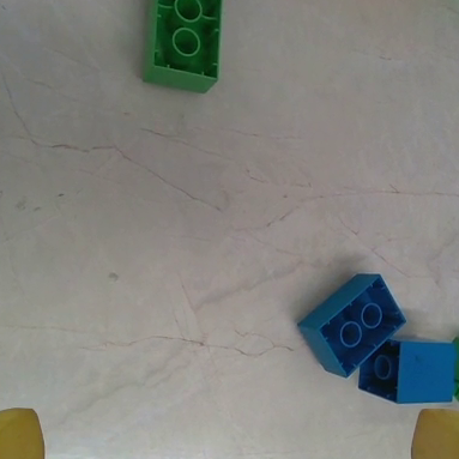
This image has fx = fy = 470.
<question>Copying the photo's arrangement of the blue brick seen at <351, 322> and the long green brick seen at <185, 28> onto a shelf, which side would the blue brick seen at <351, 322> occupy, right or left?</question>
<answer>right</answer>
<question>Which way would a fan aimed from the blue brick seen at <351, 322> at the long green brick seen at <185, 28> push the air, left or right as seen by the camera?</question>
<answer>left</answer>
